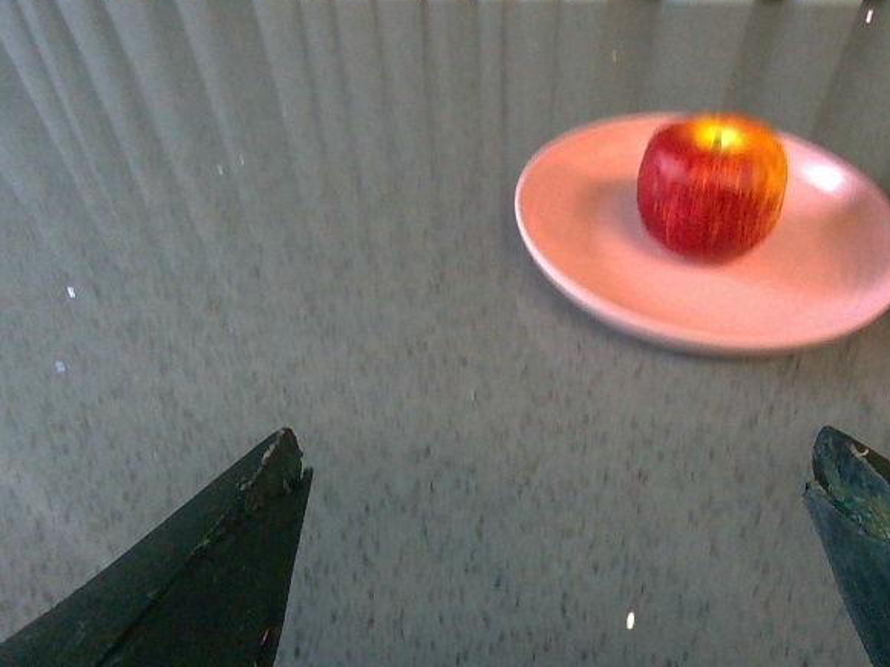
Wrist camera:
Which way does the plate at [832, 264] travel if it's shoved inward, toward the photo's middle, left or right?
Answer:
left
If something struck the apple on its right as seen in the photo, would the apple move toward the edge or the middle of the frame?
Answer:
the middle
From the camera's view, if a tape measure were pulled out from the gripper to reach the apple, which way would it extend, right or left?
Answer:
right
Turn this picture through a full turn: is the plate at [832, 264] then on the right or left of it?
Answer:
right
